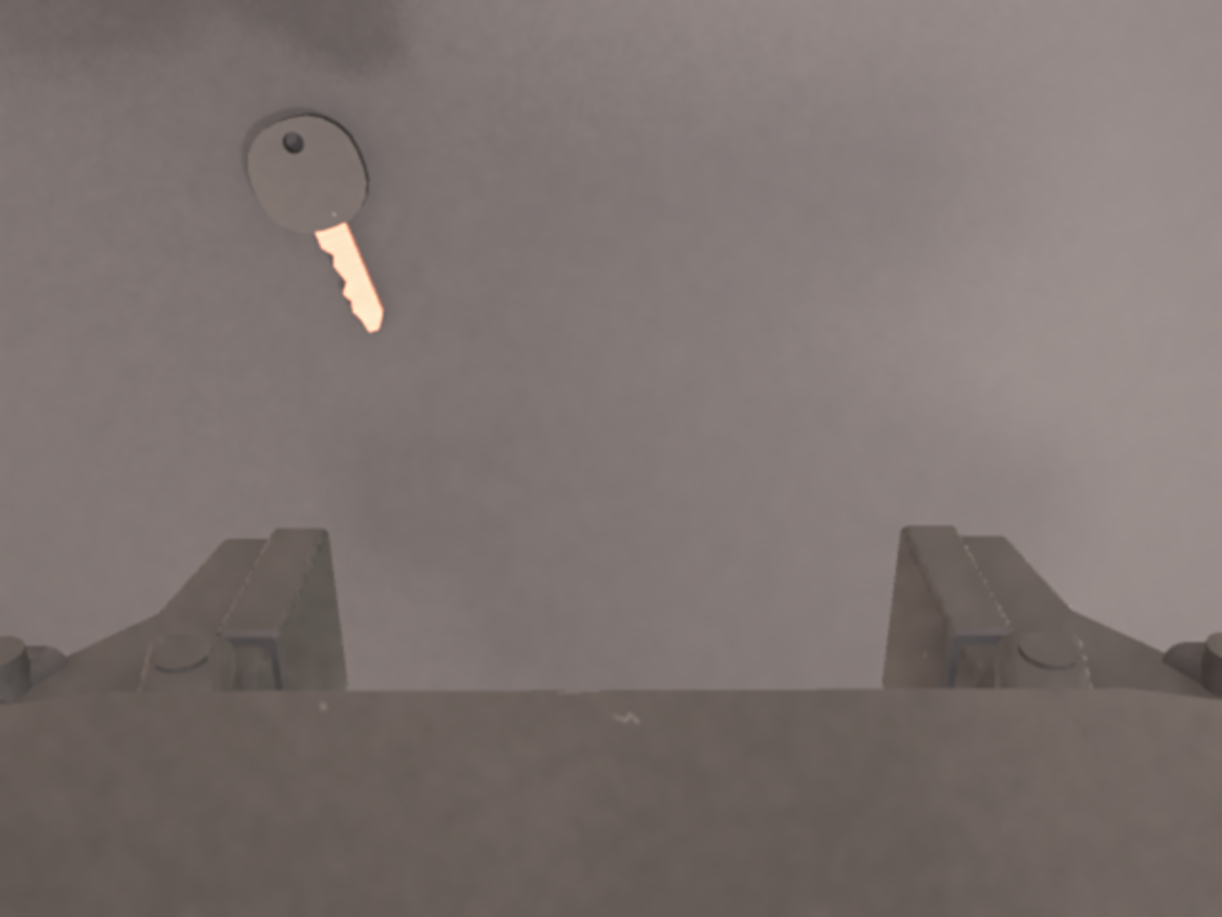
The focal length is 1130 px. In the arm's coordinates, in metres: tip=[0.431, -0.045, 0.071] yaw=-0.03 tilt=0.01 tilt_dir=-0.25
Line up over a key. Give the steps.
Key: pixel (317, 195)
Where the gripper would land: (605, 274)
Error right in the picture ≈ -0.055 m
Error up in the picture ≈ 0.016 m
Picture right, in the arm's axes = (cos(yaw), sin(yaw)) = (cos(-0.03), sin(-0.03)) = (1.000, -0.030)
Picture up, in the arm's axes = (-sin(yaw), cos(yaw)) = (0.030, 1.000)
Move = error right * picture right + error up * picture up = -0.055 * (1.000, -0.030) + 0.016 * (0.030, 1.000) = (-0.055, 0.018) m
Target = tip + move = (0.431, -0.045) + (-0.055, 0.018) = (0.376, -0.027) m
Distance to move = sqrt((-0.055)^2 + 0.018^2) = 0.058 m
Already lined up (within 0.02 m)? 0.058 >= 0.02, so no
